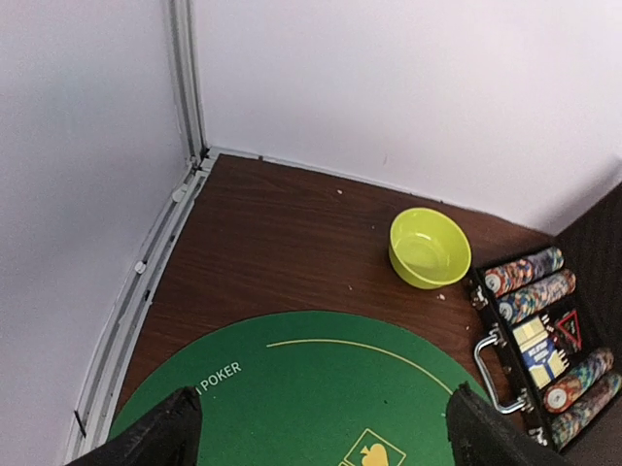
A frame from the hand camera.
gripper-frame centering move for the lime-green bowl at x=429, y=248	0.145 m right; 0.104 m down
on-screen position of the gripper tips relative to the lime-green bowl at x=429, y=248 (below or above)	below
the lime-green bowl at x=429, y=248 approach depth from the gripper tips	0.334 m
